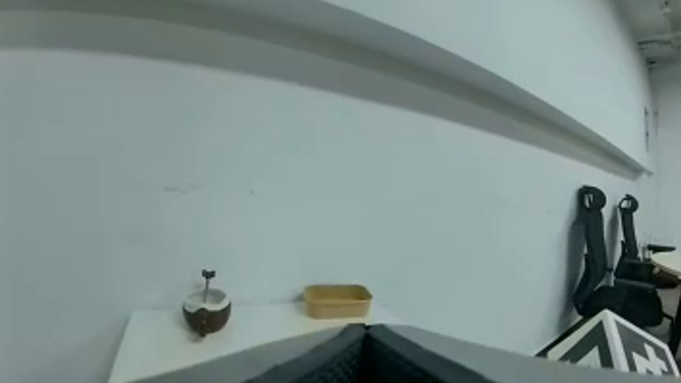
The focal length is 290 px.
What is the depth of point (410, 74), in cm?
96.6
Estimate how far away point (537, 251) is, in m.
1.49
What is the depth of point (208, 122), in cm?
64.7
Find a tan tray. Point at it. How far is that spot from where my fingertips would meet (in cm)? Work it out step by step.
Where the fingertips would meet: at (385, 317), depth ≈ 11.0 cm
Tan tray: at (326, 301), depth ≈ 72.2 cm
Forward = object depth − fingertip depth = 72.2 − 11.0 = 61.2 cm
Right of the fingertips ≈ -11.2 cm
Down from the fingertips ≈ 25.4 cm
Straight-line distance = √(forward² + right² + down²) = √(61.2² + (-11.2)² + 25.4²) = 67.2 cm
